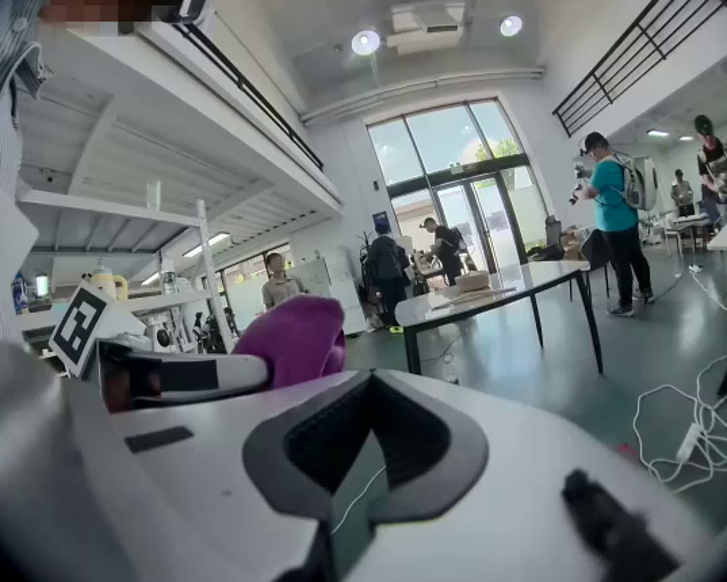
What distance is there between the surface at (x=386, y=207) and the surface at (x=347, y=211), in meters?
It comes to 0.823m.

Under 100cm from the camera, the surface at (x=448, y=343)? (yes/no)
No

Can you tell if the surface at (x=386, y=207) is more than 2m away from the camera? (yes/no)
Yes

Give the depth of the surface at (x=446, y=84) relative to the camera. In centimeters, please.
About 312.9cm from the camera.

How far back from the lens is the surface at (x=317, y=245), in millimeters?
I'd say 4227mm.

